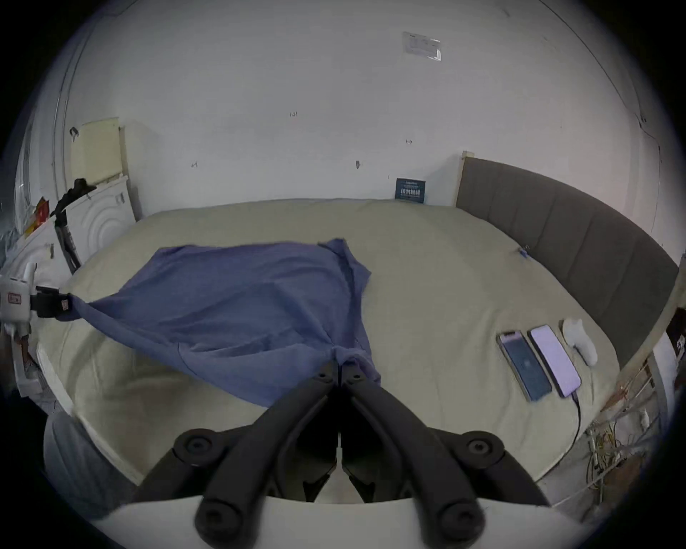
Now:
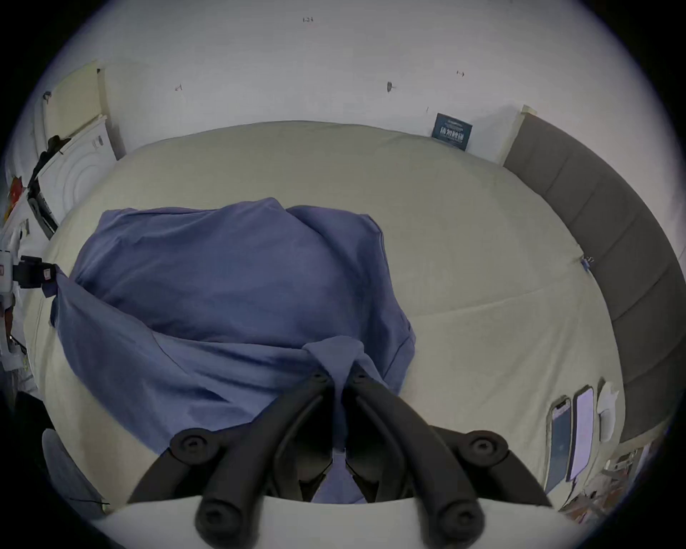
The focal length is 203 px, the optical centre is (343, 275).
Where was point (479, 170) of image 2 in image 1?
[429, 215]
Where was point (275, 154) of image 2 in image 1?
[285, 223]
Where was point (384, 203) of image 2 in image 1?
[358, 245]
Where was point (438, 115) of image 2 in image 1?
[398, 179]
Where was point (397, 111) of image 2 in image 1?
[366, 183]
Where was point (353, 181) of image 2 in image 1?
[338, 236]
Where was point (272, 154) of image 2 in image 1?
[283, 223]
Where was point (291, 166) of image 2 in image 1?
[298, 230]
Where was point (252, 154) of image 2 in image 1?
[269, 223]
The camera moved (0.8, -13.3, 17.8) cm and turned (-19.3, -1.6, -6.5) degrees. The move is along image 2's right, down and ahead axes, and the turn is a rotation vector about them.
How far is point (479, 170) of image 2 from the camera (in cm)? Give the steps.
Same point in image 1: (429, 215)
Lens distortion: too large to triangulate
Depth by eye ≈ 49.2 cm
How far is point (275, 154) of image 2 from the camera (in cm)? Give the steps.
Same point in image 1: (285, 223)
Lens distortion: too large to triangulate
Depth by eye ≈ 39.7 cm
